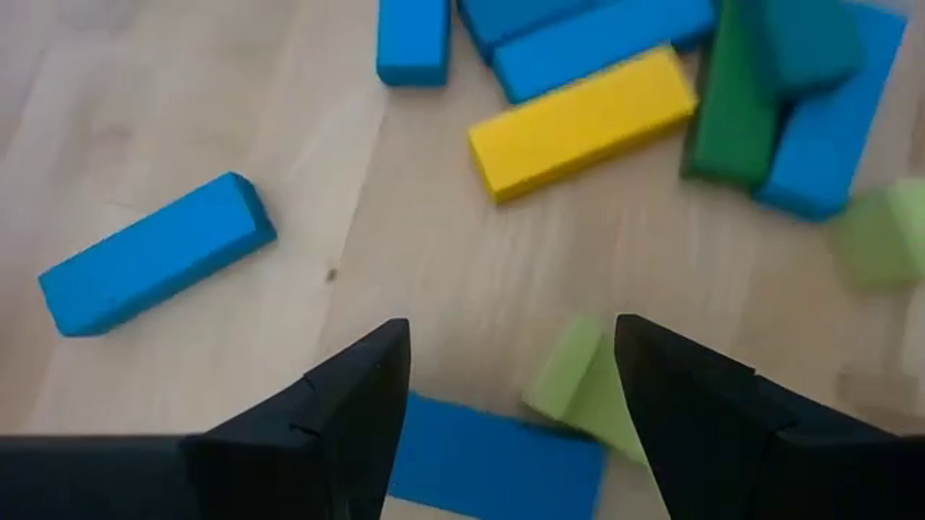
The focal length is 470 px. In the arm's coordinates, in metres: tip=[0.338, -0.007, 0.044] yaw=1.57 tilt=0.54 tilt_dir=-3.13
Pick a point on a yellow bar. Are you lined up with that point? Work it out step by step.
Yellow bar: pixel (617, 107)
Where the gripper would land: (498, 349)
Gap right in the picture ≈ 0.040 m
Gap up in the picture ≈ 0.079 m
Picture right, in the arm's axes = (cos(yaw), sin(yaw)) = (cos(1.57), sin(1.57)) = (0.001, 1.000)
Picture up, in the arm's axes = (-sin(yaw), cos(yaw)) = (-1.000, 0.001)
Move = gap right * picture right + gap up * picture up = 0.040 * (0.001, 1.000) + 0.079 * (-1.000, 0.001) = (-0.079, 0.040) m
New position = tip + move = (0.338, -0.007) + (-0.079, 0.040) = (0.259, 0.033) m
Length of the move = sqrt((-0.079)^2 + 0.040^2) = 0.089 m
Lined up (within 0.02 m)? 0.089 >= 0.02, so no
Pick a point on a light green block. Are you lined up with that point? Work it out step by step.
Light green block: pixel (878, 230)
Where the gripper would land: (498, 349)
Gap right in the picture ≈ 0.116 m
Gap up in the picture ≈ 0.035 m
Picture right, in the arm's axes = (cos(yaw), sin(yaw)) = (cos(1.57), sin(1.57)) = (0.001, 1.000)
Picture up, in the arm's axes = (-sin(yaw), cos(yaw)) = (-1.000, 0.001)
Move = gap right * picture right + gap up * picture up = 0.116 * (0.001, 1.000) + 0.035 * (-1.000, 0.001) = (-0.035, 0.116) m
New position = tip + move = (0.338, -0.007) + (-0.035, 0.116) = (0.303, 0.109) m
Length of the move = sqrt((-0.035)^2 + 0.116^2) = 0.121 m
Lined up (within 0.02 m)? 0.121 >= 0.02, so no
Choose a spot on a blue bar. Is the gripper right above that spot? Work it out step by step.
Blue bar: pixel (117, 279)
Where the gripper would land: (498, 349)
Gap right in the picture ≈ -0.126 m
Gap up in the picture ≈ 0.023 m
Picture right, in the arm's axes = (cos(yaw), sin(yaw)) = (cos(1.57), sin(1.57)) = (0.001, 1.000)
Picture up, in the arm's axes = (-sin(yaw), cos(yaw)) = (-1.000, 0.001)
Move = gap right * picture right + gap up * picture up = -0.126 * (0.001, 1.000) + 0.023 * (-1.000, 0.001) = (-0.023, -0.126) m
New position = tip + move = (0.338, -0.007) + (-0.023, -0.126) = (0.315, -0.133) m
Length of the move = sqrt((-0.023)^2 + (-0.126)^2) = 0.128 m
Lined up (within 0.02 m)? 0.128 >= 0.02, so no
